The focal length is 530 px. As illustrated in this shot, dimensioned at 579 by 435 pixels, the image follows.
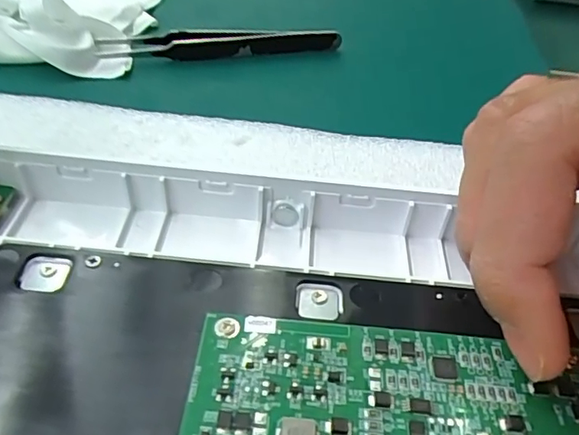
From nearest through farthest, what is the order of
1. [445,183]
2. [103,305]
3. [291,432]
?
[291,432], [103,305], [445,183]

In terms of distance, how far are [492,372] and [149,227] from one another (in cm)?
10.0

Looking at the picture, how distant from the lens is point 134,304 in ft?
0.424

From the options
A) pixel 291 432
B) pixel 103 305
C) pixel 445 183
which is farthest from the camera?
pixel 445 183

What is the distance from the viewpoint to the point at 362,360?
0.117m

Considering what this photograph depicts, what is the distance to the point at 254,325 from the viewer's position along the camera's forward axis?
122 mm

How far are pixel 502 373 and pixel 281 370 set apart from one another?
0.049 m

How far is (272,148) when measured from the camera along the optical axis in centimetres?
19.3

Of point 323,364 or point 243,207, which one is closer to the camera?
point 323,364

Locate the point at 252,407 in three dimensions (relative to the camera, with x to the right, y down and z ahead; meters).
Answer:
(-0.008, 0.039, 0.108)

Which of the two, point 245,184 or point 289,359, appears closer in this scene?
point 289,359

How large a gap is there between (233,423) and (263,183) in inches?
2.69

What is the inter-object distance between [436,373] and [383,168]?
0.089 meters

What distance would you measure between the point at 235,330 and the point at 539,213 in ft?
0.225

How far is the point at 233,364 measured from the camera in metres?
0.114

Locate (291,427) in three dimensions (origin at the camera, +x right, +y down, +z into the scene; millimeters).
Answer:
(0, 41, 104)

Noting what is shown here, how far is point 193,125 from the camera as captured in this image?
198 millimetres

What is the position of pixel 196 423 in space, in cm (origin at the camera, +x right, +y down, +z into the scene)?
(-1.8, 4.1, 10.4)

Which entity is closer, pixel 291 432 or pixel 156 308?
pixel 291 432

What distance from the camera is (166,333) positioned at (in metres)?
0.125

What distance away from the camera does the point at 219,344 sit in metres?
0.118

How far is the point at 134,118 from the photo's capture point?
199mm
